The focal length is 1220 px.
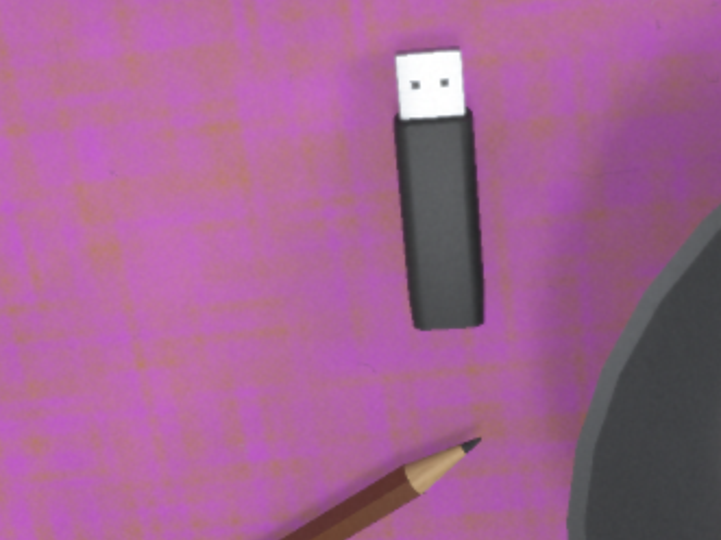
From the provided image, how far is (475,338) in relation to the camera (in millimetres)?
246

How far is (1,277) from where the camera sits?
0.247 m

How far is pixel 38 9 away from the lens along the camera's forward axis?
0.226 meters

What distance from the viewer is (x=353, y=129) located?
23.1cm

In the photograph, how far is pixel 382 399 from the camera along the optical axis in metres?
0.253

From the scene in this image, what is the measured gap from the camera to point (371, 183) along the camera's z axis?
235 mm

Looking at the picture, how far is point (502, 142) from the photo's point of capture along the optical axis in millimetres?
230

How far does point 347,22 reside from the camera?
223 millimetres
